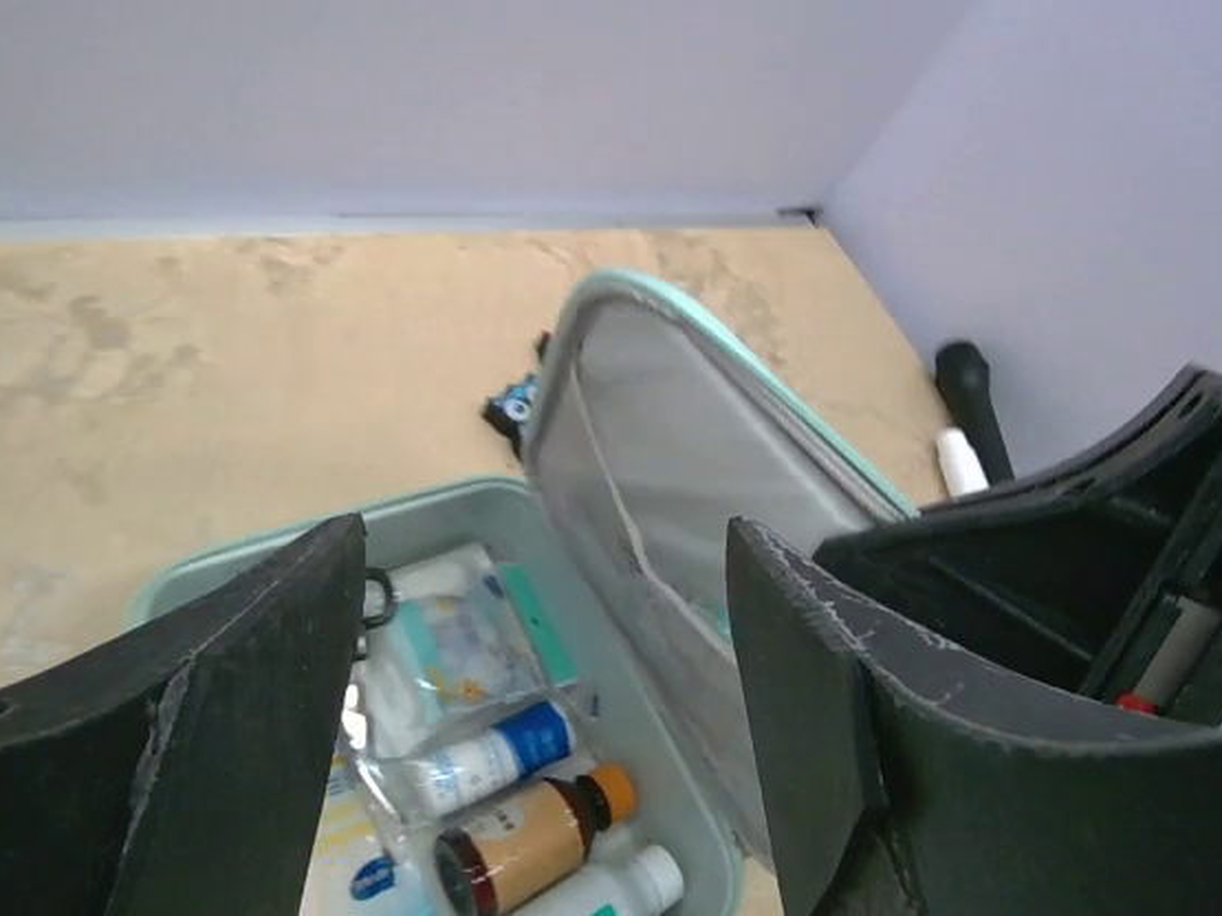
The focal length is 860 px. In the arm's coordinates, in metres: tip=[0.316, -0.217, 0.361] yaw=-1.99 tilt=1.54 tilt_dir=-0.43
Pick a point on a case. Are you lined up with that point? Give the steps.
Case: at (668, 432)
Spot straight below the gripper: (314, 898)
Error right in the picture ≈ 0.075 m
Error up in the picture ≈ 0.113 m
Picture right, in the arm's axes = (cos(yaw), sin(yaw)) = (cos(-1.99), sin(-1.99)) = (-0.407, -0.913)
Picture up, in the arm's axes = (-sin(yaw), cos(yaw)) = (0.913, -0.407)
Move = error right × picture right + error up × picture up = 0.075 × (-0.407, -0.913) + 0.113 × (0.913, -0.407) = (0.073, -0.114) m
Target = tip + move = (0.316, -0.217) + (0.073, -0.114) = (0.389, -0.331) m
Distance to move = √(0.073² + (-0.114)²) = 0.135 m
Lined up (within 0.02 m)? 0.135 ≥ 0.02, so no
